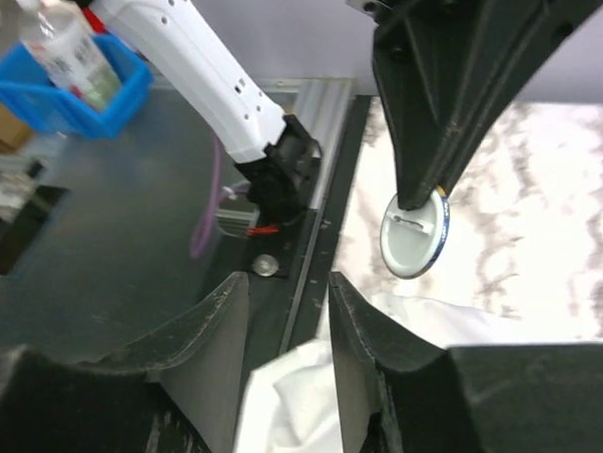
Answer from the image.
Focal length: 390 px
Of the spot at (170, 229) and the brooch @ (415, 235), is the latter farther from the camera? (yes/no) No
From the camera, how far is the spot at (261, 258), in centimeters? About 51 centimeters
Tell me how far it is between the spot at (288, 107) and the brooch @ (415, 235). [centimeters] About 57 centimeters
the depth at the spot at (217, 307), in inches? About 4 inches
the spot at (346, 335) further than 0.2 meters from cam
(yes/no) No
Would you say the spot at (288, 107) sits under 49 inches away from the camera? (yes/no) Yes
